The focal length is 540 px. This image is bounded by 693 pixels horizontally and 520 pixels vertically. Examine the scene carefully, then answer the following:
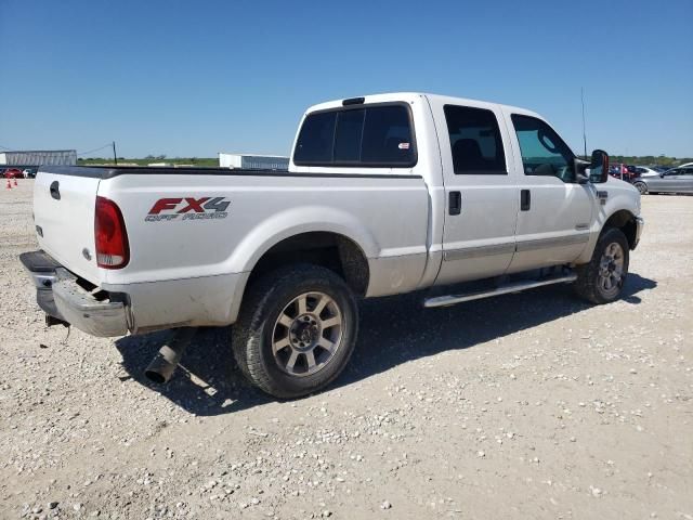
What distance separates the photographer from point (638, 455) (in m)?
2.95

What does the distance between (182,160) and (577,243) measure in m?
73.3

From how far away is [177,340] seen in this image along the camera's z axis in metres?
3.27

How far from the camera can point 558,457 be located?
2.91m

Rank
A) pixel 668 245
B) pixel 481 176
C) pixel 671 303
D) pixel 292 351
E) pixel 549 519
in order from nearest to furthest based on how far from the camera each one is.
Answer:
pixel 549 519 → pixel 292 351 → pixel 481 176 → pixel 671 303 → pixel 668 245

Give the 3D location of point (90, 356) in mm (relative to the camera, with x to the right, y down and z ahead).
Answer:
(-1989, 753, 4160)

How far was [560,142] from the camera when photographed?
5285mm

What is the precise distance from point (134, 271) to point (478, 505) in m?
2.07

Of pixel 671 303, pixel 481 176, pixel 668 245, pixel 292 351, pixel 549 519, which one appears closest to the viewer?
pixel 549 519

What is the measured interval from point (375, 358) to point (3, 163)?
79.7 metres

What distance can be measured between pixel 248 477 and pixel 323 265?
1.69 meters

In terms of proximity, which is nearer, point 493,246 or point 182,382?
point 182,382

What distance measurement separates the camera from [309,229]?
3.37 meters

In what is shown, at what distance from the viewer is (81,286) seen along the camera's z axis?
3.23m

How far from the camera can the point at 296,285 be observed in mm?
3412

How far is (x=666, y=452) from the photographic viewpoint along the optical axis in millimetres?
2982

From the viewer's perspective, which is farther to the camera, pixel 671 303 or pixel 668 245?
pixel 668 245

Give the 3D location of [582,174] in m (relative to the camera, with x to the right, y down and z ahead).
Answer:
(2.32, -0.84, 5.28)

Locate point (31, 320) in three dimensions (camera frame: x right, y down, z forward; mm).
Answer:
(-2896, 553, 4930)

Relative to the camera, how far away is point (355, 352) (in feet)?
14.4

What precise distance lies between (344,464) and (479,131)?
2.99m

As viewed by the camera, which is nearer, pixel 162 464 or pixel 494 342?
pixel 162 464

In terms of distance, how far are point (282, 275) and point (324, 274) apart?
1.01ft
